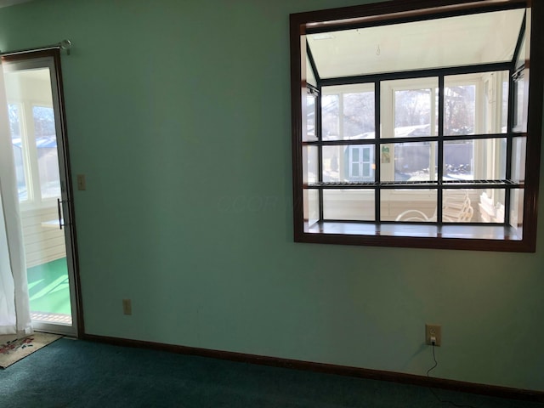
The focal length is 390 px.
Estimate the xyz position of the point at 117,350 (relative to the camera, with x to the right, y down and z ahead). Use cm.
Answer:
(-109, 104, 275)

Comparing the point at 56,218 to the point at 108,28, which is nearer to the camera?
the point at 108,28

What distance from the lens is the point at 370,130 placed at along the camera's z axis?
101 inches

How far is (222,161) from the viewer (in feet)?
8.02

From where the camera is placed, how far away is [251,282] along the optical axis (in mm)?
2479

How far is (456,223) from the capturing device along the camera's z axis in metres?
2.43

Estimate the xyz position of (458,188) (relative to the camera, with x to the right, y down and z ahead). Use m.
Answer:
(1.03, -0.09, 2.14)

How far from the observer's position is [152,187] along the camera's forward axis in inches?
103

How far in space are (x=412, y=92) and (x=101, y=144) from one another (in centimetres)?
215

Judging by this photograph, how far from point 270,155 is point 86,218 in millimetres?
1468

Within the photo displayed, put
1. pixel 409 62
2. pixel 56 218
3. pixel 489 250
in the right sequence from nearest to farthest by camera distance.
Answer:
1. pixel 489 250
2. pixel 409 62
3. pixel 56 218

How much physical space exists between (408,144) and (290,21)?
1.09 metres

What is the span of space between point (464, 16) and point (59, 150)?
2.74m

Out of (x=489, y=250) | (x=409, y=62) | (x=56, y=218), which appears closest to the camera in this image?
(x=489, y=250)

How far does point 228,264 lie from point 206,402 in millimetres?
797

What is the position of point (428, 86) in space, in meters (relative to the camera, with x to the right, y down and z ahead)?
(1.01, -0.76, 2.51)

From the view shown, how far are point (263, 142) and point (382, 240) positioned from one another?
90cm

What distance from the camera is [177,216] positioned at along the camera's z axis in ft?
8.48

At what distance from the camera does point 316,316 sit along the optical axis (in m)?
2.38

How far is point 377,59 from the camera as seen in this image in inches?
98.0

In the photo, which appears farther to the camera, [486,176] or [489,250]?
[486,176]

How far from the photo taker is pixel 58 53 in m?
2.70
